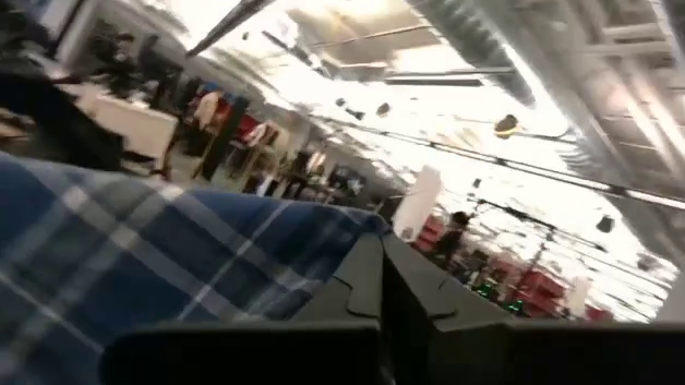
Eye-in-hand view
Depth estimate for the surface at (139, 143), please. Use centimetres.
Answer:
About 180.3 centimeters.
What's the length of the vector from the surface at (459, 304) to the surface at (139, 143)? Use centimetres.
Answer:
About 206.1 centimeters.
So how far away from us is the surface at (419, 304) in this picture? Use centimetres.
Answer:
About 6.4 centimeters.
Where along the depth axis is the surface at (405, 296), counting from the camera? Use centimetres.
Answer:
About 7.2 centimeters.
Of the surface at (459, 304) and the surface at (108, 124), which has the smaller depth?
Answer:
The surface at (459, 304).
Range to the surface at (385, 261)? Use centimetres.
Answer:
About 8.6 centimeters.
